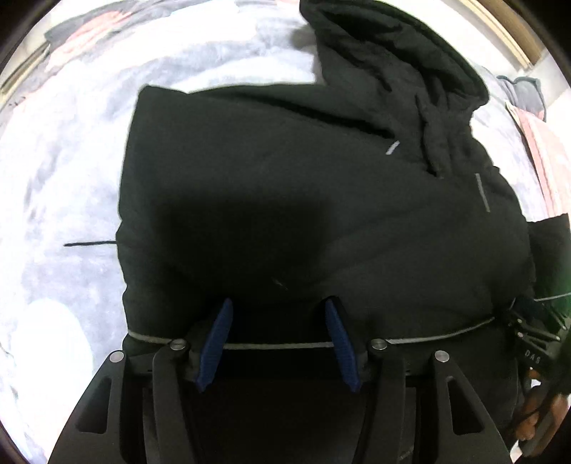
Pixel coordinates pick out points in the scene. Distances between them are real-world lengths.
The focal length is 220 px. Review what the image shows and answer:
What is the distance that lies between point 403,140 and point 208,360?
200 millimetres

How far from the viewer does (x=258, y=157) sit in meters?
0.11

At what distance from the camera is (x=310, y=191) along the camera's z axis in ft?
0.39

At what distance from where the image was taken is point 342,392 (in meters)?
0.10

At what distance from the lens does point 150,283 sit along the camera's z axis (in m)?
0.10

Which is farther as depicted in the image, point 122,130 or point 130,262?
point 122,130

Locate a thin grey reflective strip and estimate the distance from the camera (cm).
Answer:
[278, 346], 10.9 cm

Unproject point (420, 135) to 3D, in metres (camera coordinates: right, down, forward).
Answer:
(0.127, -0.099, 0.156)

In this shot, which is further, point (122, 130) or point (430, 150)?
point (430, 150)

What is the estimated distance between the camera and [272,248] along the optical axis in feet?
0.38

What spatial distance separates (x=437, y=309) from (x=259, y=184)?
0.492 ft

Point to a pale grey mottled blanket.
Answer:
(64, 178)

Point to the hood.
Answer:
[410,64]

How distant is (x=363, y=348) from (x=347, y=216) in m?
0.08

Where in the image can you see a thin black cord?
(91, 243)

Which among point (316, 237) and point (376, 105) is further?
point (376, 105)

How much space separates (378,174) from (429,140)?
0.10 metres

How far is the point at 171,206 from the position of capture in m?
0.11

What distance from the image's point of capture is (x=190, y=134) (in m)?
0.10

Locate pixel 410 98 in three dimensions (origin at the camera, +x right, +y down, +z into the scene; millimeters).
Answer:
(128, -144, 156)

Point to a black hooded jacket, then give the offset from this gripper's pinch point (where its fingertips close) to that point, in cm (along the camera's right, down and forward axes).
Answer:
(303, 200), offset (1.2, -5.8, -1.3)

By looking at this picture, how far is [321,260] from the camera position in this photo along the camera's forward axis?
0.12 meters
